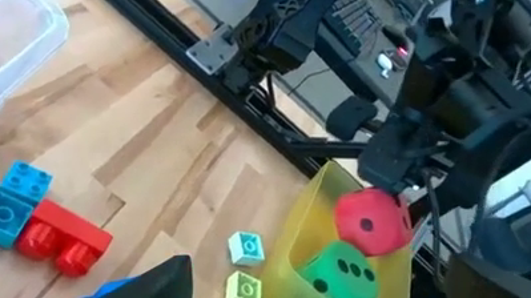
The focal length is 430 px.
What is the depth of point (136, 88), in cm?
54.9
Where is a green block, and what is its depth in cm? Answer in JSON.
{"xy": [340, 273], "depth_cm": 47.8}
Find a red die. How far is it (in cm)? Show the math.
Pixel: (373, 212)
Edge pixels: (336, 229), (408, 214)
Size in the image = √((408 − 336)² + (229 − 214)²) = 74 px
Physical size ≈ 9.4 cm
Depth = focal length × physical size ÷ size in the image = 430 × 9.4 ÷ 74 = 54.6 cm
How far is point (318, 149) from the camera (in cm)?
68.3
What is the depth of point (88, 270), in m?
0.35
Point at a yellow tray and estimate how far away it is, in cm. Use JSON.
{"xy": [293, 296], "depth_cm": 46.5}
